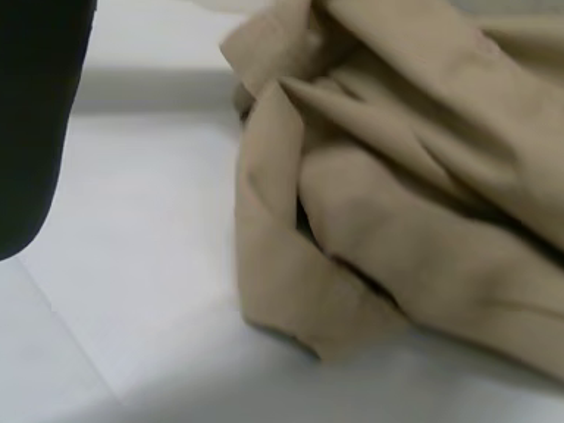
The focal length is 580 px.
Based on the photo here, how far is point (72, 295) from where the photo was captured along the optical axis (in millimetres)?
200

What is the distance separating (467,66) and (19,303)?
221 millimetres

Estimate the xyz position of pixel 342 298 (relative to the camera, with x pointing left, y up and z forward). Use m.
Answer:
(-0.022, -0.032, 0.210)

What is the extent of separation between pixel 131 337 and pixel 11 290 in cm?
4.2

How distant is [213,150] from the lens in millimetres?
324

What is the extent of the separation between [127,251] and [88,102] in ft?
0.494

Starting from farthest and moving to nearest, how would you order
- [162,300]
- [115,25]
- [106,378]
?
[115,25]
[162,300]
[106,378]

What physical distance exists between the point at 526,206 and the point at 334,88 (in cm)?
11.9

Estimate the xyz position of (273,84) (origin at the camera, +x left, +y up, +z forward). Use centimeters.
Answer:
(0.3, 6.0, 27.3)

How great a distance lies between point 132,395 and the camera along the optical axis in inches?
6.67

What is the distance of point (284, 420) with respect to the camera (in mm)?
174

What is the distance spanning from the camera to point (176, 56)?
0.469 meters

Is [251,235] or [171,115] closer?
[251,235]

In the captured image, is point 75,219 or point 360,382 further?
point 75,219

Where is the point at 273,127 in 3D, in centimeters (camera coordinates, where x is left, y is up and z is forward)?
(0.3, 3.7, 25.3)

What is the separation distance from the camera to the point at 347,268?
0.733 feet

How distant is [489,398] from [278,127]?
0.138 meters

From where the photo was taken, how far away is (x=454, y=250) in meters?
0.229

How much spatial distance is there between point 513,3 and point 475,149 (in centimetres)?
42.6

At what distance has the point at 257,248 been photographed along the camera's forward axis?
8.36 inches

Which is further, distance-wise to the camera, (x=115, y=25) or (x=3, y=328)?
(x=115, y=25)

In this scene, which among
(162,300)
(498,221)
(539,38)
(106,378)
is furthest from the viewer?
(539,38)

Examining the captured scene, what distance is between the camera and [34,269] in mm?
205
